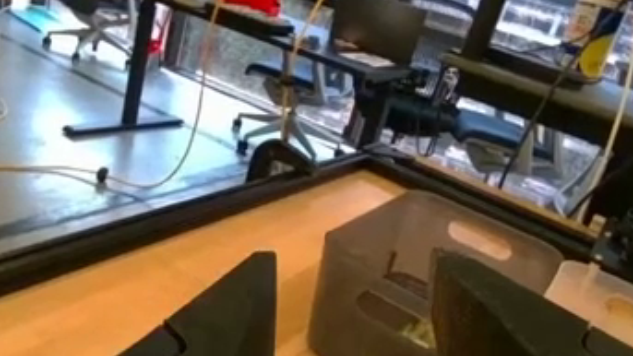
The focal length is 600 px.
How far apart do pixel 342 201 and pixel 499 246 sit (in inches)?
8.74

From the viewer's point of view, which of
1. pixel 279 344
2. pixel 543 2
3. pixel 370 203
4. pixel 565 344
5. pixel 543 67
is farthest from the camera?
pixel 543 2

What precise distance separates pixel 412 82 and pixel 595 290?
1.992 metres

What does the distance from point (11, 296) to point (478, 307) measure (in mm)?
384

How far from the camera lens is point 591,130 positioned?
3.534 ft

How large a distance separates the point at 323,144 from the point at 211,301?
339.2 cm

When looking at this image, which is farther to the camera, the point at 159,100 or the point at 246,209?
the point at 159,100

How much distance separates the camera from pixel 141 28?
3.151 metres

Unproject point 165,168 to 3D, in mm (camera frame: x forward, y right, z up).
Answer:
(2997, -771, 47)

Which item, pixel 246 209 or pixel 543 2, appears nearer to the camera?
pixel 246 209

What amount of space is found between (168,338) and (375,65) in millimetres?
2315

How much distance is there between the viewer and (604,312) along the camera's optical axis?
629mm

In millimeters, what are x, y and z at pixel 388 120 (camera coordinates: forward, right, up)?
(2786, 328, 265)

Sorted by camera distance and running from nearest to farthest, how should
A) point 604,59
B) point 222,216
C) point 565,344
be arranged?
point 565,344 → point 222,216 → point 604,59

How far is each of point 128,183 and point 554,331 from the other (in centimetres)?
280.6

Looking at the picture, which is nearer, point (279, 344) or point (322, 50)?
point (279, 344)

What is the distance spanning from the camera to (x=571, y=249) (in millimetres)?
730

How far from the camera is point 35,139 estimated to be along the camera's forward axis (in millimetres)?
2886

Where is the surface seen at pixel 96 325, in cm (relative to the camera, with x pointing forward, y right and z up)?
(38.9, -14.6, -9.8)

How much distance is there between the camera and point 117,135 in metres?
3.221

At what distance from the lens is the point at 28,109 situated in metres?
3.197

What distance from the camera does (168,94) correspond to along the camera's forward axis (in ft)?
12.772

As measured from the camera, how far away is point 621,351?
0.225 ft
